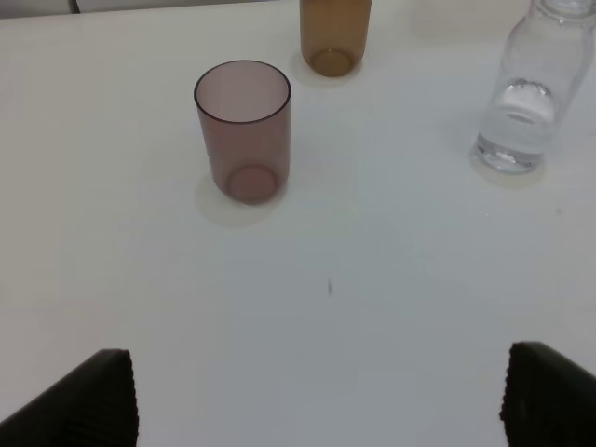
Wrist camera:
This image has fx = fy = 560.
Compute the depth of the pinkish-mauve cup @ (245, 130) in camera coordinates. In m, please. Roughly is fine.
Maybe 0.38 meters.

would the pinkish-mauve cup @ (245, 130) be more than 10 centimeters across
No.

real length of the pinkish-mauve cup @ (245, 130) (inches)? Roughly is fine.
It measures roughly 4 inches.

